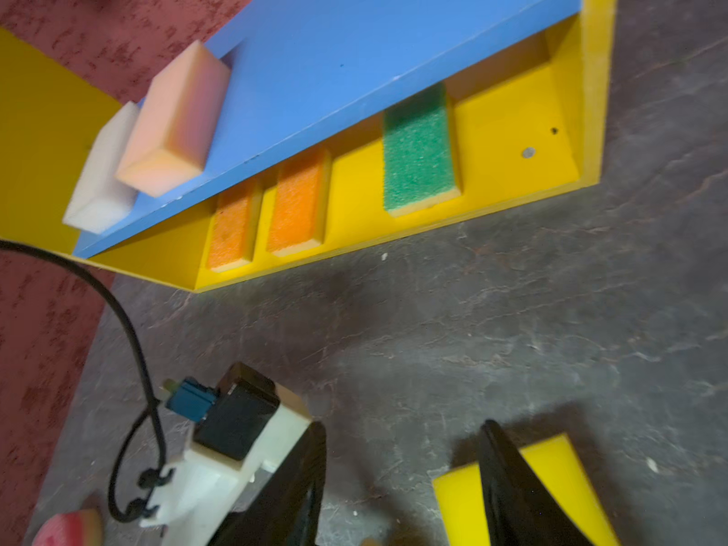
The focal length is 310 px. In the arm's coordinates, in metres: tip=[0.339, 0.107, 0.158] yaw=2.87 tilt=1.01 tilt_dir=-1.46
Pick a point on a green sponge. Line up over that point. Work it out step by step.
Green sponge: at (419, 150)
Spot straight below the gripper: (503, 426)
Error right in the image: about -0.033 m
Error up in the image: about 0.213 m
Image right, in the arm's axes = (cos(yaw), sin(yaw)) = (cos(2.87), sin(2.87)) = (-0.963, 0.268)
Image up, in the arm's axes = (-sin(yaw), cos(yaw)) = (-0.268, -0.963)
Move = error right * image right + error up * image up = -0.033 * (-0.963, 0.268) + 0.213 * (-0.268, -0.963) = (-0.025, -0.214) m
New position = tip + move = (0.339, 0.107) + (-0.025, -0.214) = (0.314, -0.107) m
Distance to move = sqrt((-0.025)^2 + (-0.214)^2) = 0.215 m
Already lined up (within 0.02 m)? 0.215 >= 0.02, so no
